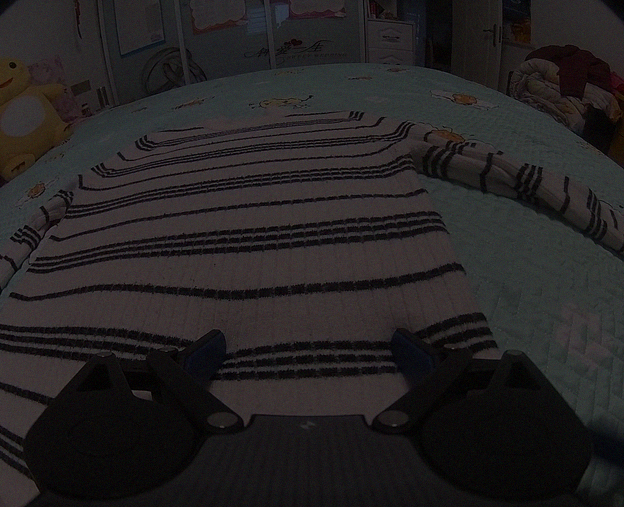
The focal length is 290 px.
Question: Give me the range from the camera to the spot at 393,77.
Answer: 787 mm

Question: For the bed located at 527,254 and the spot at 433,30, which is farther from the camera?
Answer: The spot at 433,30

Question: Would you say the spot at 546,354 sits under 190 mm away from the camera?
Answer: Yes

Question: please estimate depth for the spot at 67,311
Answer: 148 mm

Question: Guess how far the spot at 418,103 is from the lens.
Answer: 516 mm

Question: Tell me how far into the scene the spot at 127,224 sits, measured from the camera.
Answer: 220 mm

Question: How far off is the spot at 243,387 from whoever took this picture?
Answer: 114 mm

